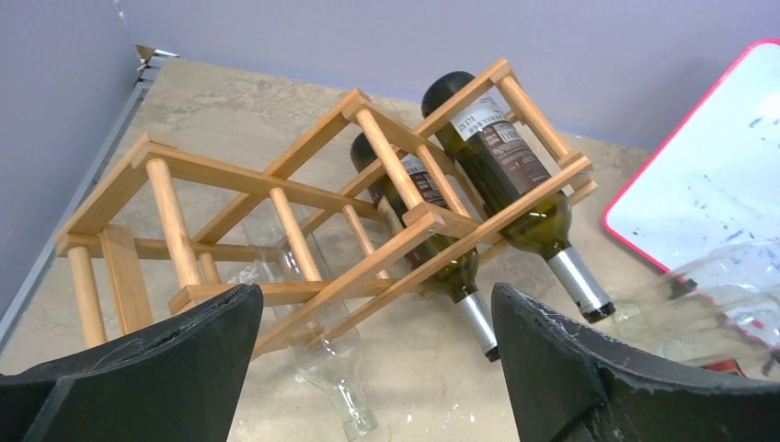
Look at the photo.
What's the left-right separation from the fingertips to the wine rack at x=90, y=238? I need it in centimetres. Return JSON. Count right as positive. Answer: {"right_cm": -22.1}
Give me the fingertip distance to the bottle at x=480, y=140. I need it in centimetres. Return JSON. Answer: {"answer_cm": 28.3}
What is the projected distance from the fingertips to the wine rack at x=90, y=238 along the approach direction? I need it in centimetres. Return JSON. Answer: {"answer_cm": 10.9}
